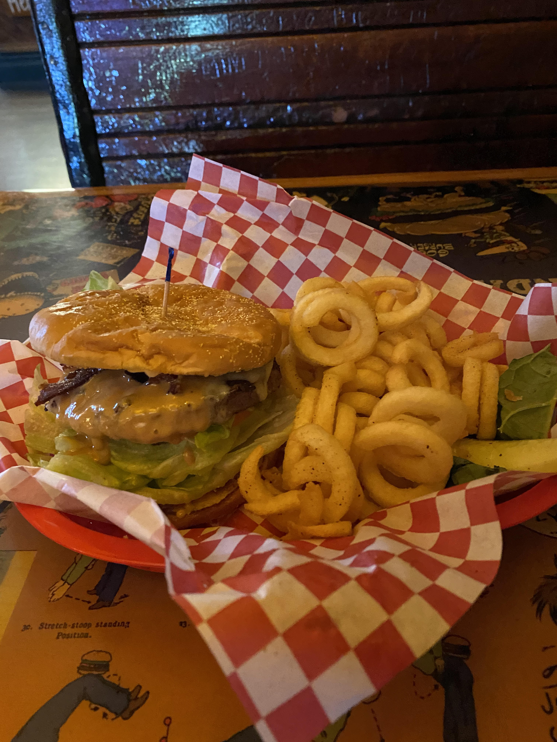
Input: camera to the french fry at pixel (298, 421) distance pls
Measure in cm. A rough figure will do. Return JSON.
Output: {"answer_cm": 30}
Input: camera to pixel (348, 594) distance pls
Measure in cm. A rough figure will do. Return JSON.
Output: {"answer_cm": 21}
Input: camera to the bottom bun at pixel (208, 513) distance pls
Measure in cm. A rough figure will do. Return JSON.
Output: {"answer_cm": 29}
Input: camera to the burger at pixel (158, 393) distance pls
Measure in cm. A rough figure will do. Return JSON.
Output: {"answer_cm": 28}
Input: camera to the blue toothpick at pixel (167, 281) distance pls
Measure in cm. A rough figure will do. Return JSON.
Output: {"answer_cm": 30}
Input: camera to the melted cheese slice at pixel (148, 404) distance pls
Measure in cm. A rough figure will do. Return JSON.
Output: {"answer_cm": 28}
